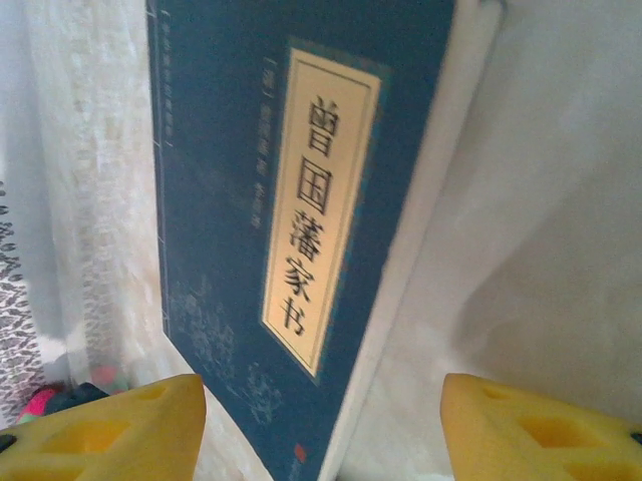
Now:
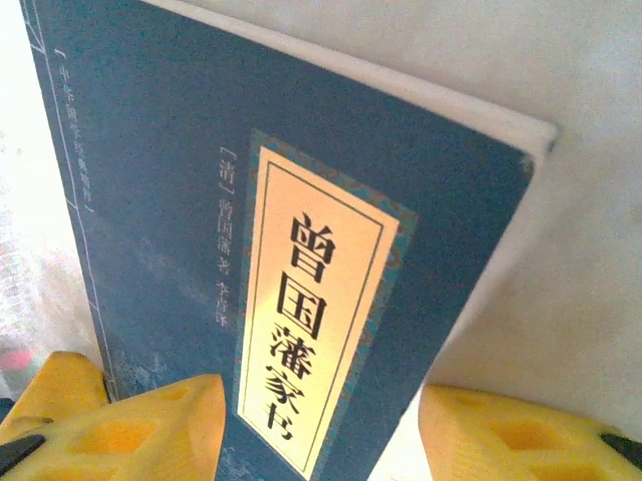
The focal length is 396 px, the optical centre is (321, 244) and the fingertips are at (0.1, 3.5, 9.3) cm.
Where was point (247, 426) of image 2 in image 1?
[269, 332]
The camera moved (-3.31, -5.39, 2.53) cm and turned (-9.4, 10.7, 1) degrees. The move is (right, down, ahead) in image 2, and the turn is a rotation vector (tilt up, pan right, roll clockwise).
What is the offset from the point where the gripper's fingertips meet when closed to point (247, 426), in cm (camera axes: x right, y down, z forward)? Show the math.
Same point in image 1: (269, 332)
Lens distortion: small
With the camera's turn undone = (269, 332) rotated by (9.4, -10.7, -1) degrees = (194, 269)
Parallax in y = 269 − 426 = -157 px
Pixels from centre = 269 − 244 = 25 px
Depth = (focal length × move down − pixels from centre × move ahead) ÷ parallax = (396 × (-5.39) − 25 × 2.53) ÷ (-157) = (-2134.44 − 63.25) ÷ (-157) = -2197.69 ÷ (-157) = 14.0 cm
Right of the camera = (x − centre x) × depth ÷ focal length = (247 − 321) × 14.0 ÷ 396 = -2.6 cm
Down from the camera = (y − centre y) × depth ÷ focal length = (426 − 244) × 14.0 ÷ 396 = 6.4 cm
Offset = (right, down, depth) − fingertips = (-2.6, 6.4, 14.0) − (0.1, 3.5, 9.3) = (-2.7, 2.9, 4.7) cm
Would the fingertips close on that exact spot? no
